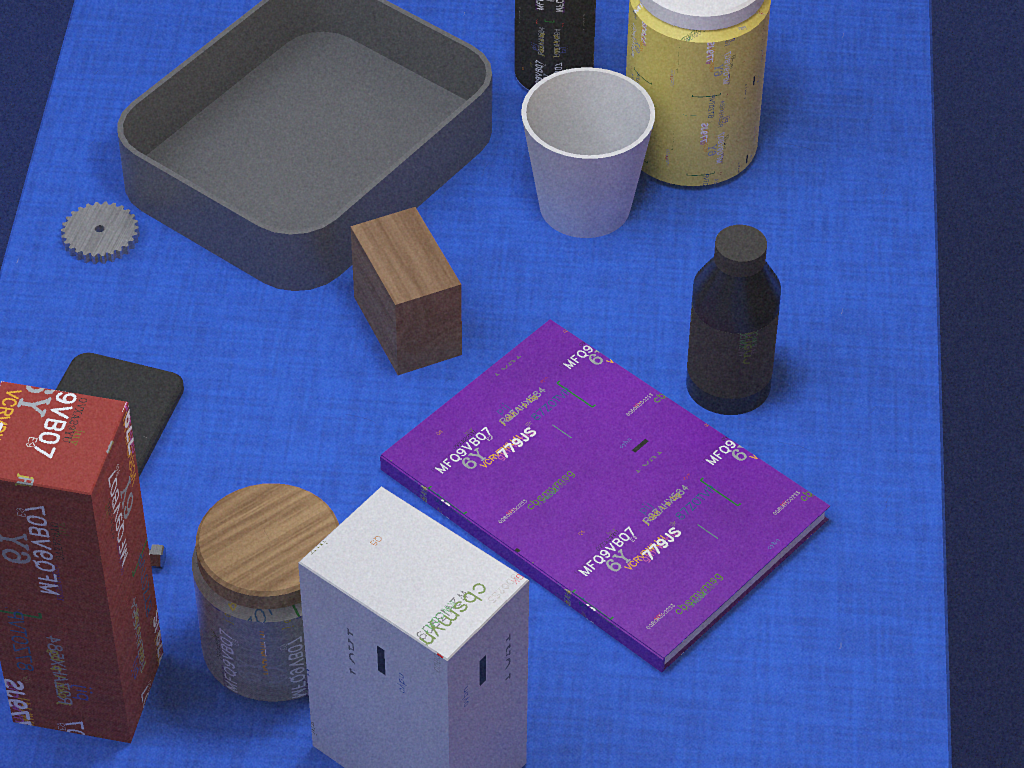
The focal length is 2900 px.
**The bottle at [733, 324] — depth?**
169 cm

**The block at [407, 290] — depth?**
173 cm

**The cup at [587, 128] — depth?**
186 cm

